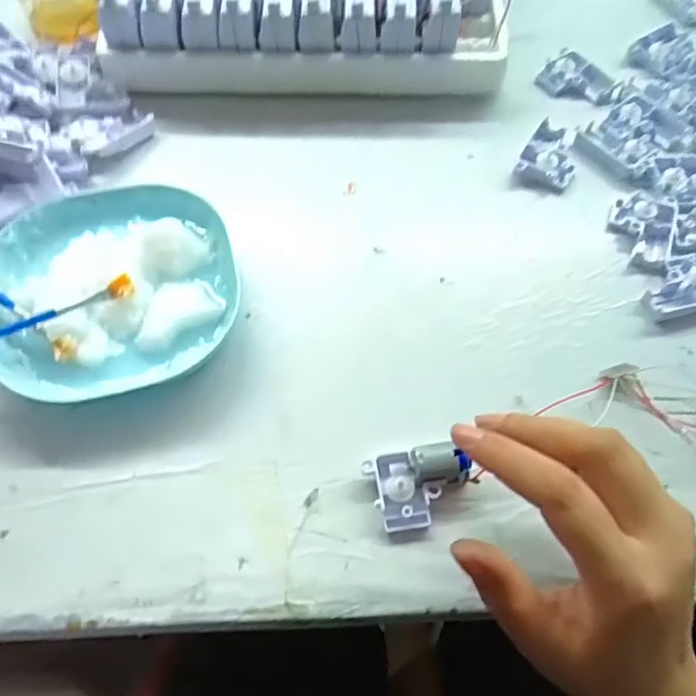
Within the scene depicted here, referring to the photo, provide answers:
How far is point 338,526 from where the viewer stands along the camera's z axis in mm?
288

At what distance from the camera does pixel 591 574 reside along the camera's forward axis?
0.210 meters

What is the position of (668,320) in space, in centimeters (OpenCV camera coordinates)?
(18.0, -1.5, 34.2)

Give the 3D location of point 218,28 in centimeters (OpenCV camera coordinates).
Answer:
(-8.6, -21.2, 40.3)

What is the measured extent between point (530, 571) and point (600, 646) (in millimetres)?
62

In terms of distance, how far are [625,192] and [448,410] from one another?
0.628 ft

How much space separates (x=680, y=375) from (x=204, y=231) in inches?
10.99

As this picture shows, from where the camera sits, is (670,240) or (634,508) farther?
(670,240)

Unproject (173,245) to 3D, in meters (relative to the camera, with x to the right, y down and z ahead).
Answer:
(-0.099, -0.058, 0.344)

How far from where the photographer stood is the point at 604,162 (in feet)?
1.310

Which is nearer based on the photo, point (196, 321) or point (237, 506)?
point (237, 506)

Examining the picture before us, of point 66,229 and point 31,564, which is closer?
point 31,564

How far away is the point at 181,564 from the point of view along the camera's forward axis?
0.915 ft

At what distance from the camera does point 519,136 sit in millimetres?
407

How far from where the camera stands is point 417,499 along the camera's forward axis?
288 millimetres

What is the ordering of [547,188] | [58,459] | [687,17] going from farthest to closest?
1. [687,17]
2. [547,188]
3. [58,459]

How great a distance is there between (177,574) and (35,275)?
18.7 centimetres

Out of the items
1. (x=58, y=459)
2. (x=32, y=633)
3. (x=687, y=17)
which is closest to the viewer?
(x=32, y=633)

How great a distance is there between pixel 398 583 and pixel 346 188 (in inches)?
9.55

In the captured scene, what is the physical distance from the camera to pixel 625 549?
209 mm

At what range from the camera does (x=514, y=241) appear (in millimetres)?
375

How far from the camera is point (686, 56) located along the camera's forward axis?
0.445 metres

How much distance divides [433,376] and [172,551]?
0.157 meters
